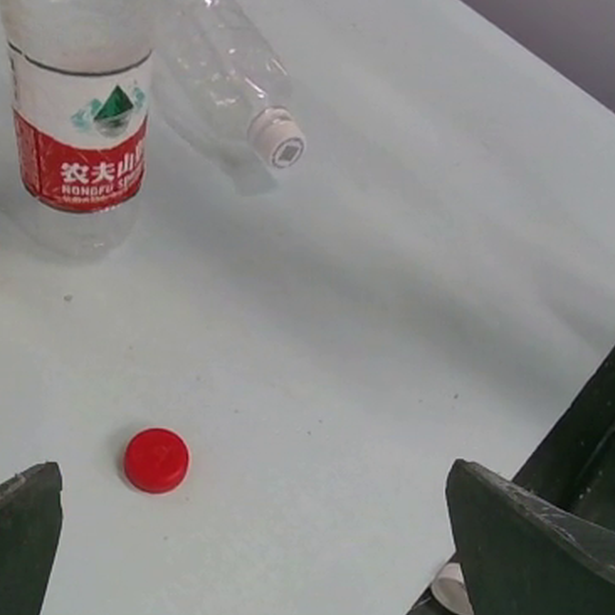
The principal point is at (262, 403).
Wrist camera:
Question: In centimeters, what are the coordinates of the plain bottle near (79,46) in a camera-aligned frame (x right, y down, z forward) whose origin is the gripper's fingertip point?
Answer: -7.3, -16.3, 11.6

